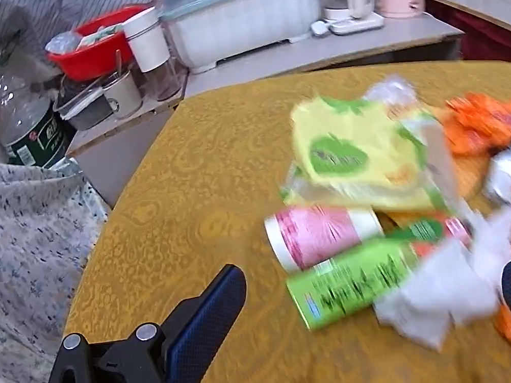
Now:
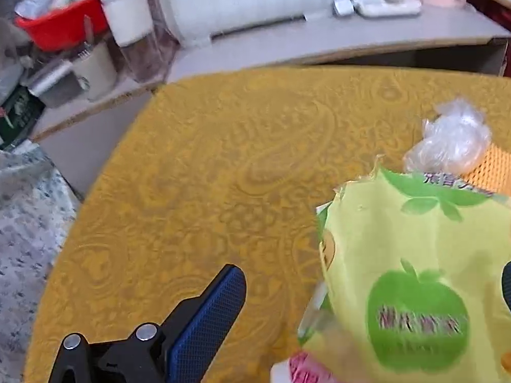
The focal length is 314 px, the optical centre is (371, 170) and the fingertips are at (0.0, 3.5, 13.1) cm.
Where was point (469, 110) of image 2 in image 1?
[397, 80]
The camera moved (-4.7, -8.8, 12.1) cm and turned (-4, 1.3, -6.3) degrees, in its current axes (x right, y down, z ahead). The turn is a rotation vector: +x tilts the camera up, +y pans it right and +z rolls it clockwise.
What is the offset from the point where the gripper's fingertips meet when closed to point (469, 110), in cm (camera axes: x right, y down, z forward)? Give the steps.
In image 1: (397, 80)
Lens distortion: small
Without the rotation = (397, 80) rotated by (4, -1.3, 6.3) degrees = (401, 59)
Shift in x = 401 − 469 = -68 px
Pixels from centre = 401 − 371 = 30 px
Depth = (focal length × move right − pixels from centre × move ahead) / shift = (314 × (-4.7) − 30 × 12.1) / (-68) = (-1475.8 − 363) / (-68) = -1838.8 / (-68) = 27.0 cm
Right of the camera ≈ 8.9 cm
Down from the camera ≈ -5.5 cm
Offset = (right, down, depth) − fingertips = (8.9, -5.5, 27.0) − (0.0, 3.5, 13.1) = (8.9, -9.0, 13.9) cm
Between the fingers? no
